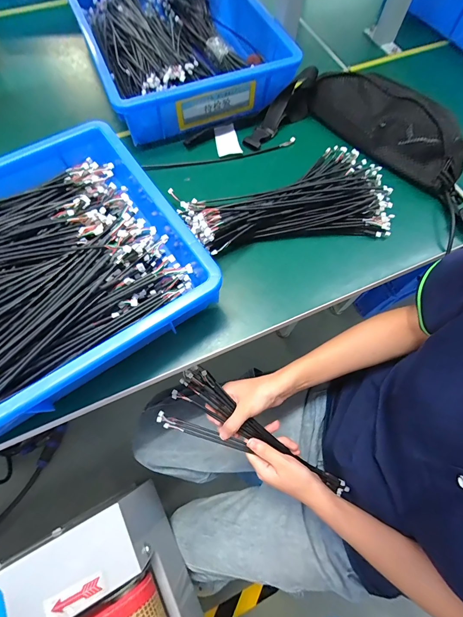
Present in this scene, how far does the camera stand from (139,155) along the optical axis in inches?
18.14

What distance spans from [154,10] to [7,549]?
4.417 feet

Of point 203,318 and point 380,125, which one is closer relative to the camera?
point 203,318

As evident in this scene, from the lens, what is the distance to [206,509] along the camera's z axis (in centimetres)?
54.2

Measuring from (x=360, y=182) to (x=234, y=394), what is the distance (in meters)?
0.353

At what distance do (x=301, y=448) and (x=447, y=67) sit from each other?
0.839m

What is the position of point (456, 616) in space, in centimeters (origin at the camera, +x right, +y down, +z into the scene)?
(23.8, 32.6, 30.4)

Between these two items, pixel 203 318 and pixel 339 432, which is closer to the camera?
pixel 203 318

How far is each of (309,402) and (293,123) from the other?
0.468 metres

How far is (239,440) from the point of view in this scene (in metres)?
0.405

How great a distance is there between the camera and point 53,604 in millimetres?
349

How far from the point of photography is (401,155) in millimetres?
441

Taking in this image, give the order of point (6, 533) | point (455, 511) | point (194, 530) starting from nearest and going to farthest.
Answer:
point (455, 511) < point (194, 530) < point (6, 533)

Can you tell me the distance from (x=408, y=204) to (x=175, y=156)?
0.358 metres

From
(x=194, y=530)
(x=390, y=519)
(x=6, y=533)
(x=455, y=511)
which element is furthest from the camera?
(x=6, y=533)

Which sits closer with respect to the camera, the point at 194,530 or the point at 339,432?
the point at 339,432

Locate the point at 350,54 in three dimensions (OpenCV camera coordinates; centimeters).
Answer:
(29.0, -61.8, 71.6)

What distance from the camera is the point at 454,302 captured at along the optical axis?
0.981 feet

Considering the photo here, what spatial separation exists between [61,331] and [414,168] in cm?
51.6

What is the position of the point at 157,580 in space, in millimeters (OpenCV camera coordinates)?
(-105, 389, 416)

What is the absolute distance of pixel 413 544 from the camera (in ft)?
1.136

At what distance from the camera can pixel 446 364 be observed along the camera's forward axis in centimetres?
27.2

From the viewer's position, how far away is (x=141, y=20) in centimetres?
53.5
